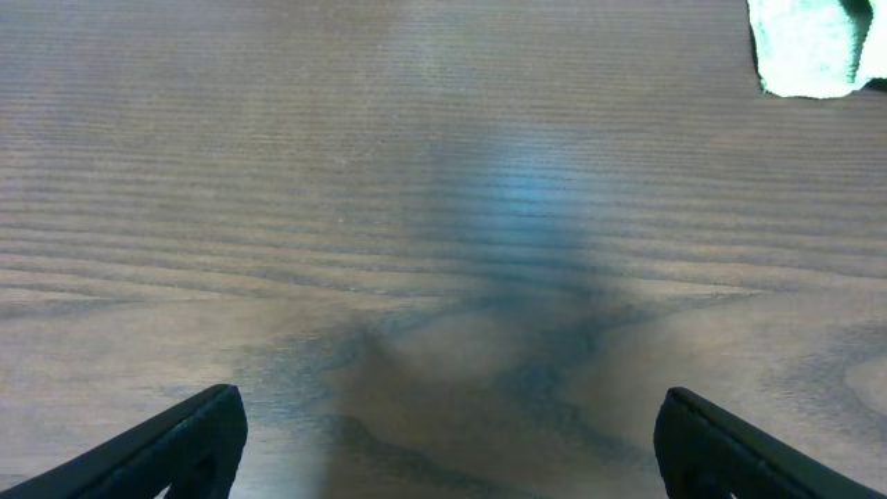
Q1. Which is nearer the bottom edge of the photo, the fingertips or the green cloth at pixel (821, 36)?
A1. the fingertips

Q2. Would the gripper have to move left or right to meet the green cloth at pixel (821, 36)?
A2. right

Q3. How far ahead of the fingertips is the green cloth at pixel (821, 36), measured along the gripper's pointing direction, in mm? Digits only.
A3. 205

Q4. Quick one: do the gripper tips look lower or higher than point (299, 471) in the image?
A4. higher

